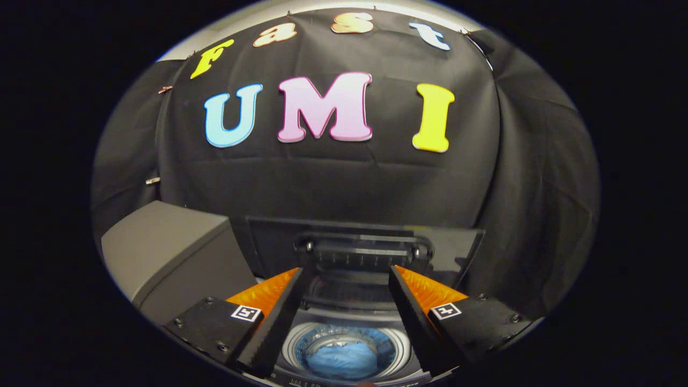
**Question:** How far away from the viewer does the black cloth wall located at x=344, y=183 sit in cm? Number only.
**Answer:** 67.5

**Question:** i need the depth for point x=374, y=309
In cm, please. Number only.
**Answer:** 27.6

**Question:** Quick check: how far is the black cloth wall located at x=344, y=183 from point x=357, y=138 in cm? Number only.
**Answer:** 19.9

**Question:** How far away does point x=283, y=197 sit from the point where this was shot in cm? Number only.
**Answer:** 71.0

**Question:** What's the depth to point x=371, y=90 in cm? Number only.
**Answer:** 51.5

**Question:** So how far away from us is point x=411, y=293 in this picture in cm? Number only.
**Answer:** 9.6

**Question:** What depth would a depth sensor at the camera report for point x=357, y=138 in cm? Number only.
**Answer:** 60.4

